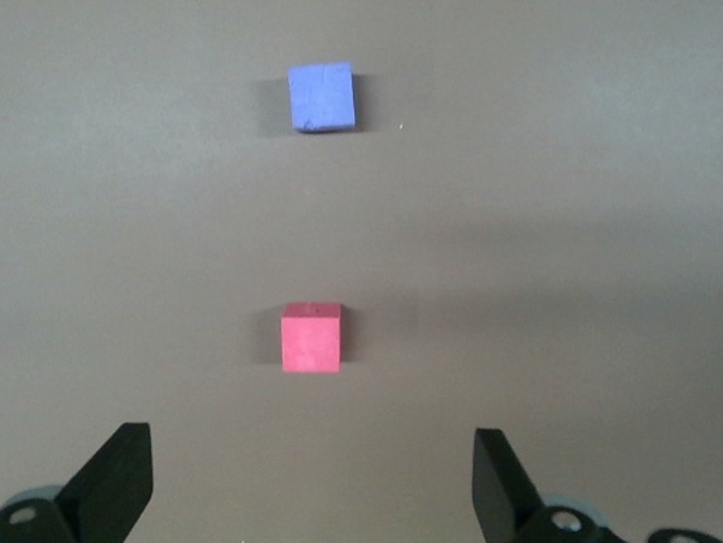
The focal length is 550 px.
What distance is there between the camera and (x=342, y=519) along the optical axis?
677 millimetres

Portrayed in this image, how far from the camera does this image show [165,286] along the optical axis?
0.617m

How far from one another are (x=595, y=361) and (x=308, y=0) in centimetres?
51.4

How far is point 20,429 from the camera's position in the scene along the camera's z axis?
0.646 m

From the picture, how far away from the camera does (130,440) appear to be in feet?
0.454

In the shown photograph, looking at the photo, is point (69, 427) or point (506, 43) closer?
point (506, 43)

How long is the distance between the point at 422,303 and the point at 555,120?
24.6 cm

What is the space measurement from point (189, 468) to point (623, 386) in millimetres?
524

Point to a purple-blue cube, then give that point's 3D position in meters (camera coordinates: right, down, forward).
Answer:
[321, 96], at (-0.039, -0.170, 0.526)

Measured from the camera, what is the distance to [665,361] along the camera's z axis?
64.4cm

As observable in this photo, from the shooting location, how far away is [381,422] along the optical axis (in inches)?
25.73

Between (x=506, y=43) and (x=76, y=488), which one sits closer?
(x=76, y=488)

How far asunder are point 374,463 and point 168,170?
0.415 m

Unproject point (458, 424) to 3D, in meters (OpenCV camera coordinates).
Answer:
(0.114, 0.181, 0.656)

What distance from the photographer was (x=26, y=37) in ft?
1.846

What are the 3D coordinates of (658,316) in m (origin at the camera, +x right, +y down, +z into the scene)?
(0.340, 0.051, 0.634)

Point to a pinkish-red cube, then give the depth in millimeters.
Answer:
(312, 337), 571 millimeters

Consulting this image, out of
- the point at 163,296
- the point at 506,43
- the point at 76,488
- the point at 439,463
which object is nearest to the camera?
the point at 76,488

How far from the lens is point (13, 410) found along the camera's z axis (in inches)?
25.25
